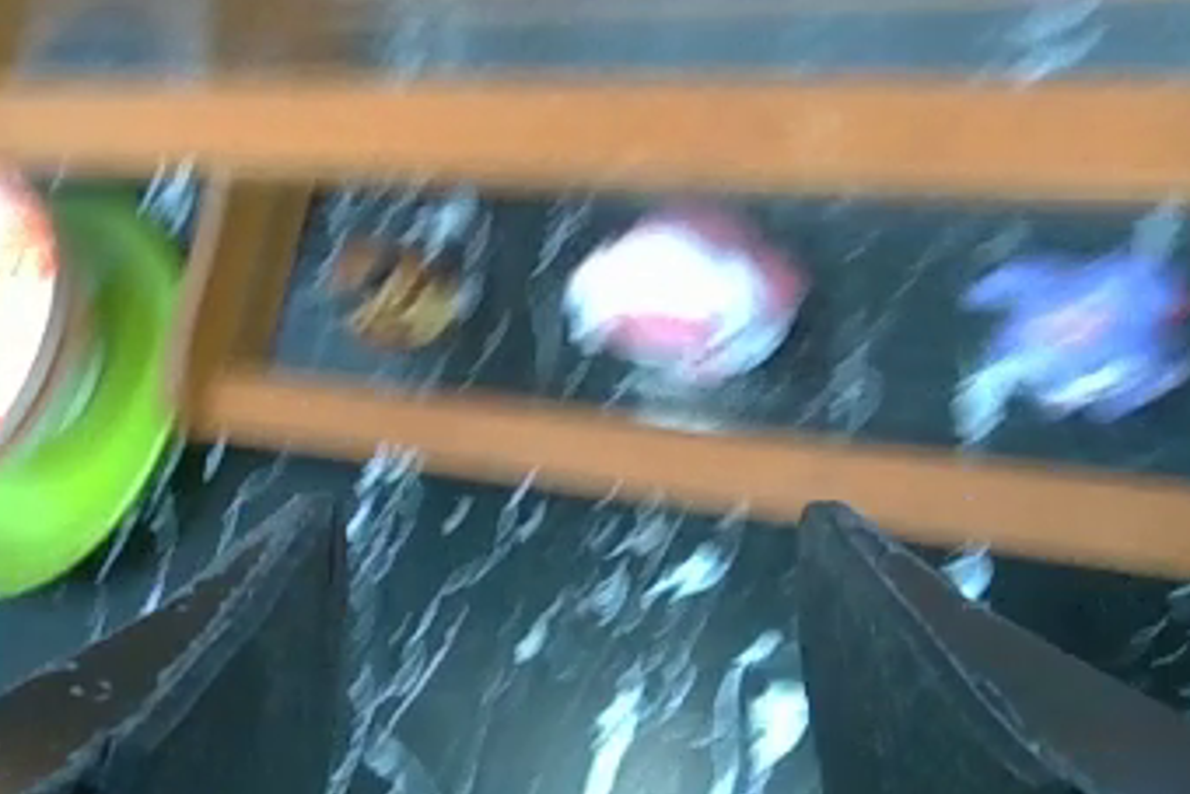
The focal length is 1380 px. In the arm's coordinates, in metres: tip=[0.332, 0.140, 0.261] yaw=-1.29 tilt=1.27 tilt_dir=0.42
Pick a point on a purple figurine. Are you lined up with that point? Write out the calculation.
Purple figurine: at (1086, 341)
Where the gripper would land if lowered vertically: (969, 729)
Gap right in the image ≈ 0.046 m
Gap up in the image ≈ 0.074 m
Image right, in the arm's axes = (cos(yaw), sin(yaw)) = (cos(-1.29), sin(-1.29)) = (0.277, -0.961)
Image up, in the arm's axes = (-sin(yaw), cos(yaw)) = (0.961, 0.277)
Move = gap right * image right + gap up * image up = 0.046 * (0.277, -0.961) + 0.074 * (0.961, 0.277) = (0.084, -0.024) m
New position = tip + move = (0.332, 0.140) + (0.084, -0.024) = (0.416, 0.116) m
Distance to move = sqrt(0.084^2 + (-0.024)^2) = 0.087 m
Lined up (within 0.02 m)? 0.087 >= 0.02, so no
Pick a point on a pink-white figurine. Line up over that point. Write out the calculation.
Pink-white figurine: at (691, 299)
Where the gripper would land if lowered vertically: (969, 729)
Gap right in the image ≈ -0.045 m
Gap up in the image ≈ 0.099 m
Image right, in the arm's axes = (cos(yaw), sin(yaw)) = (cos(-1.29), sin(-1.29)) = (0.277, -0.961)
Image up, in the arm's axes = (-sin(yaw), cos(yaw)) = (0.961, 0.277)
Move = gap right * image right + gap up * image up = -0.045 * (0.277, -0.961) + 0.099 * (0.961, 0.277) = (0.083, 0.071) m
New position = tip + move = (0.332, 0.140) + (0.083, 0.071) = (0.415, 0.211) m
Distance to move = sqrt(0.083^2 + 0.071^2) = 0.109 m
Lined up already (within 0.02 m)? 0.109 >= 0.02, so no
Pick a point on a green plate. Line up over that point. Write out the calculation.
Green plate: at (15, 526)
Where the gripper would land if lowered vertically: (969, 729)
Gap right in the image ≈ -0.336 m
Gap up in the image ≈ 0.086 m
Image right, in the arm's axes = (cos(yaw), sin(yaw)) = (cos(-1.29), sin(-1.29)) = (0.277, -0.961)
Image up, in the arm's axes = (-sin(yaw), cos(yaw)) = (0.961, 0.277)
Move = gap right * image right + gap up * image up = -0.336 * (0.277, -0.961) + 0.086 * (0.961, 0.277) = (-0.010, 0.347) m
New position = tip + move = (0.332, 0.140) + (-0.010, 0.347) = (0.322, 0.487) m
Distance to move = sqrt((-0.010)^2 + 0.347^2) = 0.347 m
Lined up already (within 0.02 m)? 0.347 >= 0.02, so no
